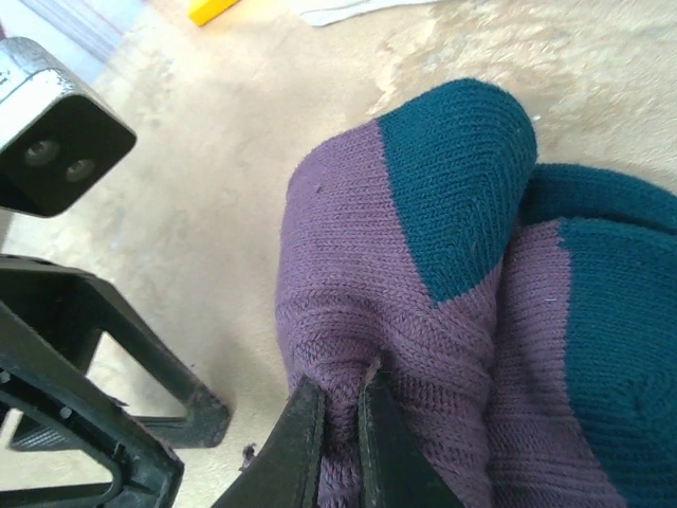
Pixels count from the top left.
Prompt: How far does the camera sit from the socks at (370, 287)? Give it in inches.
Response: 3.5

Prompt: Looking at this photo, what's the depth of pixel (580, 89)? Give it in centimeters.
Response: 12.6

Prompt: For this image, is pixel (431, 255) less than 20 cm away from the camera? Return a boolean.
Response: true

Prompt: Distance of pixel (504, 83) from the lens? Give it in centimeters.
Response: 14.3

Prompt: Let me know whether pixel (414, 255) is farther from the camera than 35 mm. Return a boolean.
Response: true

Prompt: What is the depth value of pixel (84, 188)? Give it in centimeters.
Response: 14.1

